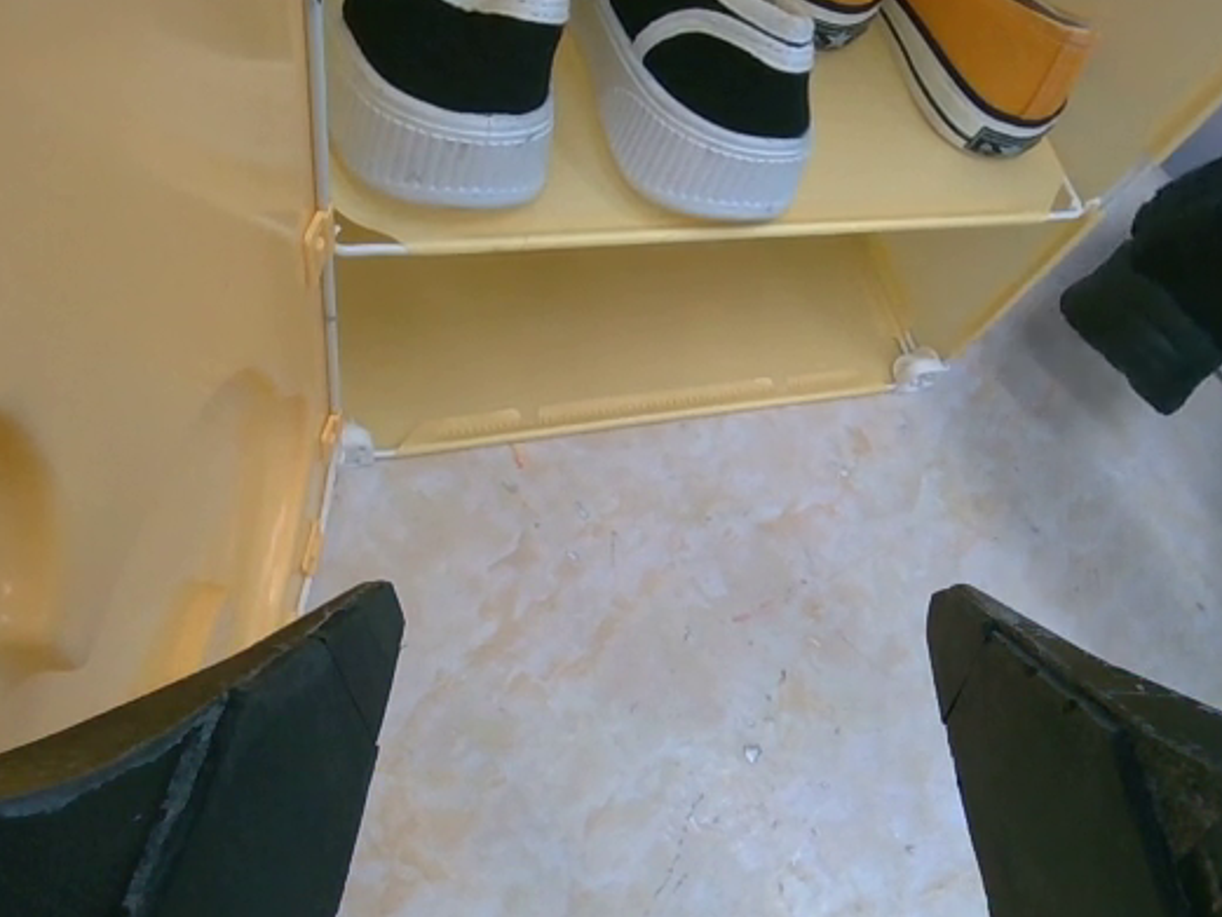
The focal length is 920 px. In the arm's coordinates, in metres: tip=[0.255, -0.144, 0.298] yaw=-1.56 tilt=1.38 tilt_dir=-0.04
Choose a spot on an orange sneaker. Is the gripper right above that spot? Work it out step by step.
Orange sneaker: at (993, 57)
Where the gripper would land: (510, 847)
Error right in the image: about 0.166 m
Error up in the image: about 0.304 m
Image right, in the arm's axes = (cos(yaw), sin(yaw)) = (cos(-1.56), sin(-1.56)) = (0.011, -1.000)
Image up, in the arm's axes = (-sin(yaw), cos(yaw)) = (1.000, 0.011)
Move = error right * image right + error up * image up = 0.166 * (0.011, -1.000) + 0.304 * (1.000, 0.011) = (0.306, -0.163) m
Goal = tip + move = (0.255, -0.144) + (0.306, -0.163) = (0.561, -0.307) m
Distance to move = sqrt(0.306^2 + (-0.163)^2) = 0.347 m
Lined up (within 0.02 m)? 0.347 >= 0.02, so no
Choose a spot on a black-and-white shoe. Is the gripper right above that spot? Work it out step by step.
Black-and-white shoe: at (697, 34)
Where the gripper would land: (510, 847)
Error right in the image: about 0.023 m
Error up in the image: about 0.231 m
Image right, in the arm's axes = (cos(yaw), sin(yaw)) = (cos(-1.56), sin(-1.56)) = (0.011, -1.000)
Image up, in the arm's axes = (-sin(yaw), cos(yaw)) = (1.000, 0.011)
Move = error right * image right + error up * image up = 0.023 * (0.011, -1.000) + 0.231 * (1.000, 0.011) = (0.231, -0.020) m
Goal = tip + move = (0.255, -0.144) + (0.231, -0.020) = (0.486, -0.164) m
Distance to move = sqrt(0.231^2 + (-0.020)^2) = 0.232 m
Lined up (within 0.02 m)? 0.232 >= 0.02, so no
